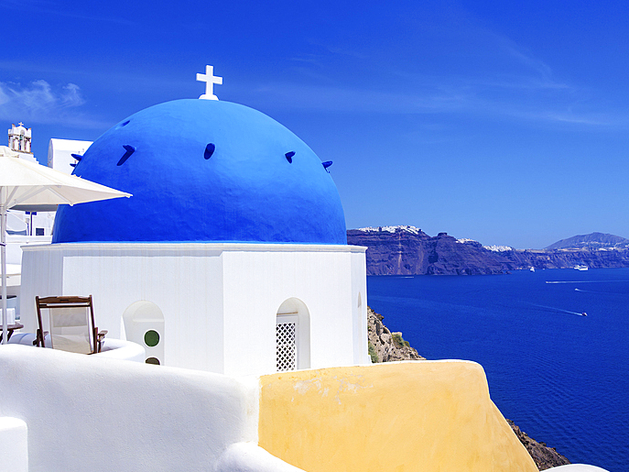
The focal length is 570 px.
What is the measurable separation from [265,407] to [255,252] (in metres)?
4.95

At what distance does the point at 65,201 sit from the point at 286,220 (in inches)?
159

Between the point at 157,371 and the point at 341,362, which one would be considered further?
the point at 341,362

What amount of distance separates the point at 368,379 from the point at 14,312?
56.8 ft

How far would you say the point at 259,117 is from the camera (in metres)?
13.1

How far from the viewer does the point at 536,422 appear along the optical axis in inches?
1542

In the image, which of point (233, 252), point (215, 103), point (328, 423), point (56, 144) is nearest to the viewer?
point (328, 423)

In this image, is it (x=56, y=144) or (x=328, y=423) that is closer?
(x=328, y=423)

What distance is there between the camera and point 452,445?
7950 millimetres

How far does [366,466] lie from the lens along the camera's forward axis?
720cm

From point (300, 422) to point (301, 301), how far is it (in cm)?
477

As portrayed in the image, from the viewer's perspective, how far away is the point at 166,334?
10.6 meters

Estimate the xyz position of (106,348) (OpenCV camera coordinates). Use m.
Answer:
(-2.68, 1.47, 7.76)

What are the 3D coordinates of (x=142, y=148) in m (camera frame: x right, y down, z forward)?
(-3.44, -1.77, 11.95)

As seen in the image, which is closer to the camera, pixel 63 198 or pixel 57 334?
pixel 57 334

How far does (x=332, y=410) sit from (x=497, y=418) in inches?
125

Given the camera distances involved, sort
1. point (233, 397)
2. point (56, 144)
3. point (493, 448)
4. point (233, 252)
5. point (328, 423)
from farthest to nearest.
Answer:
point (56, 144)
point (233, 252)
point (493, 448)
point (328, 423)
point (233, 397)

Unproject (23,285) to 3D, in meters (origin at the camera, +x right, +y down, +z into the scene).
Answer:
(-5.90, 1.01, 12.35)

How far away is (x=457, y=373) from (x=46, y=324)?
6553 mm

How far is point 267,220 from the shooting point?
446 inches

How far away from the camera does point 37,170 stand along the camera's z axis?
828 centimetres

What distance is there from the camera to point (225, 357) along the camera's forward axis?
1052 cm

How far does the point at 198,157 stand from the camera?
11640 mm
